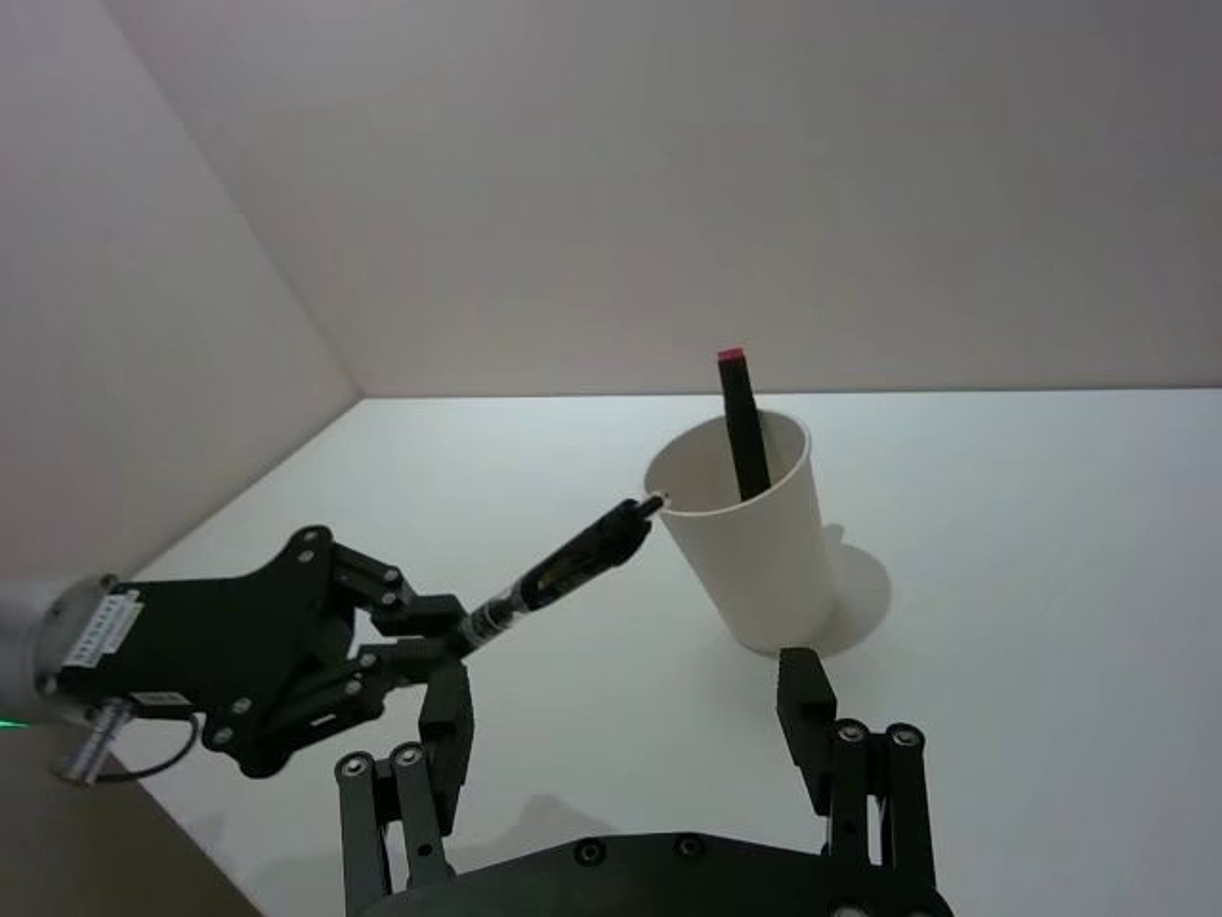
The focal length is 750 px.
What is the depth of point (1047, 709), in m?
0.319
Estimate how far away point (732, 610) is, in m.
0.382
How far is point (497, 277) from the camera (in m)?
0.710
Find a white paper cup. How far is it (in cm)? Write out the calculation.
Pixel: (757, 553)
Edges: (720, 416), (758, 650)
Size in pixels = sqrt((758 - 720)^2 + (650 - 416)^2) = 237 px
Physical size: about 12.4 cm
Distance = focal length * physical size / size in pixels = 750 * 12.4 / 237 = 39.2 cm
